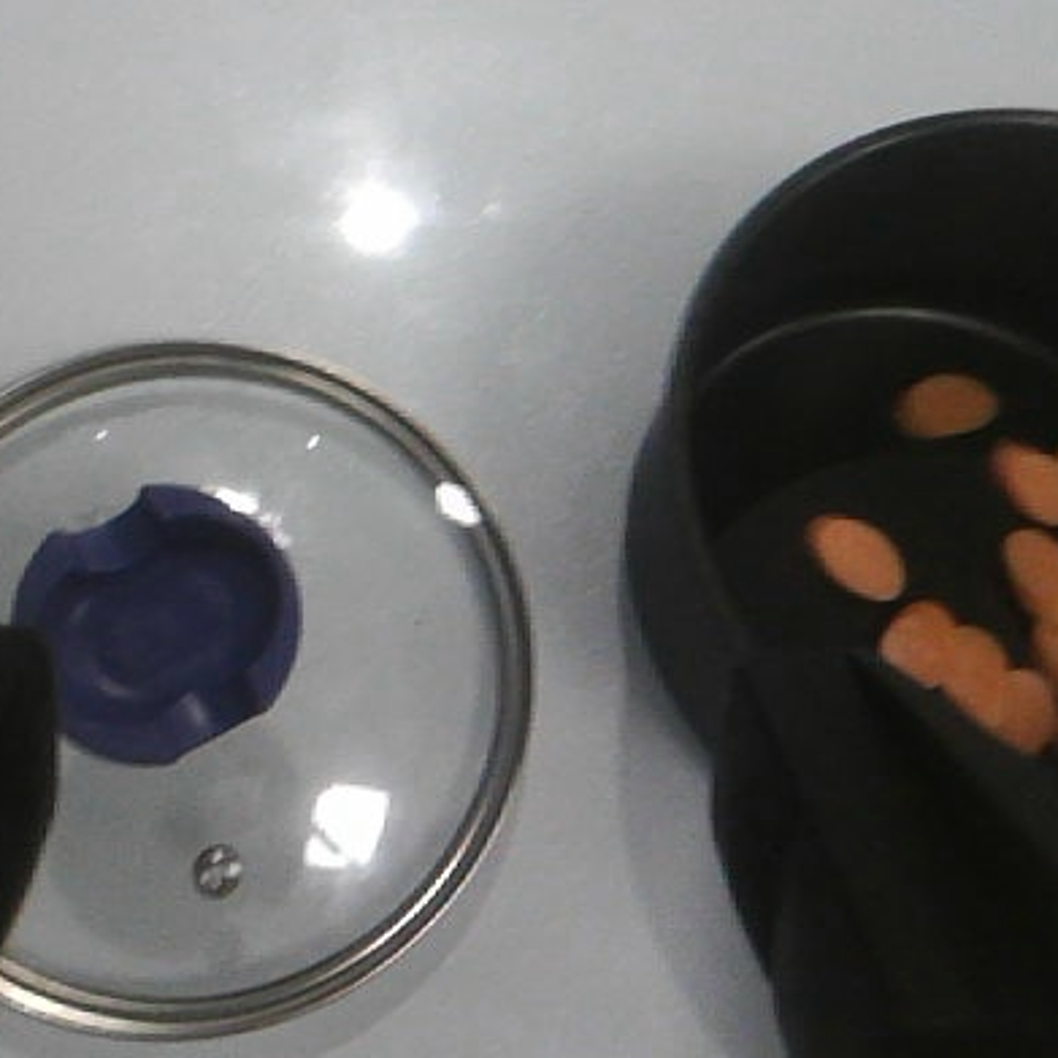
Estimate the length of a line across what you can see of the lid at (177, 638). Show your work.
Real span ≈ 17.2 cm
Edges: (32, 378), (366, 976)
Span in the image = √((366 − 32)² + (976 − 378)²) = 685 px
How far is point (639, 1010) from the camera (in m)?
0.31
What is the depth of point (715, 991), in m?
0.31
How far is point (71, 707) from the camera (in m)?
0.28
